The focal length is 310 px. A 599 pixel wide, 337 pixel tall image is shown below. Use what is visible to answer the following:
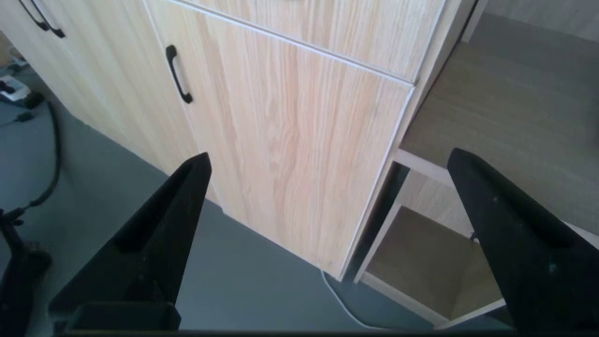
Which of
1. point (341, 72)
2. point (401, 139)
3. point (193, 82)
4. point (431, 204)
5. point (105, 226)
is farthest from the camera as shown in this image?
point (105, 226)

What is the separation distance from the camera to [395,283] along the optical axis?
2.908ft

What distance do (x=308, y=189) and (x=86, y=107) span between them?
937mm

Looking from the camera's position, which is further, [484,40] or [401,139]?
[484,40]

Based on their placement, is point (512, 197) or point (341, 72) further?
point (341, 72)

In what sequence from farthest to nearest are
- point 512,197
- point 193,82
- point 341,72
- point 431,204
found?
point 193,82, point 431,204, point 341,72, point 512,197

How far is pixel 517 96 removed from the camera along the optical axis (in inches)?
20.08

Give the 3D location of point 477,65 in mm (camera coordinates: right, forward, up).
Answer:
(321, 554, 192)

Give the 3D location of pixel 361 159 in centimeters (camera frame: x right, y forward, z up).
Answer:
(9.8, 48.8, 2.0)

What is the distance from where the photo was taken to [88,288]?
71mm

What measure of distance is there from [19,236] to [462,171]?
5.095 feet

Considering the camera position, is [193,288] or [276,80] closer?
[276,80]

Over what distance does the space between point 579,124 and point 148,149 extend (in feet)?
3.616

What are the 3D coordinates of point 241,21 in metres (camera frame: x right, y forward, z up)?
(-0.079, 0.413, 0.203)

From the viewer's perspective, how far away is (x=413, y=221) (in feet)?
3.295

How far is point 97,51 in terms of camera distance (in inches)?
28.28

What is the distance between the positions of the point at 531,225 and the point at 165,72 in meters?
0.656

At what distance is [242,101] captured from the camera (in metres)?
0.536

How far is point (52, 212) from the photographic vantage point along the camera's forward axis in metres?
1.216

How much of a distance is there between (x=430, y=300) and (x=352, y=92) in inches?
28.25

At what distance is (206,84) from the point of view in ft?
1.833

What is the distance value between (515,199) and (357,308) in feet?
3.214

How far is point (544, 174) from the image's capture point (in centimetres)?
42.1
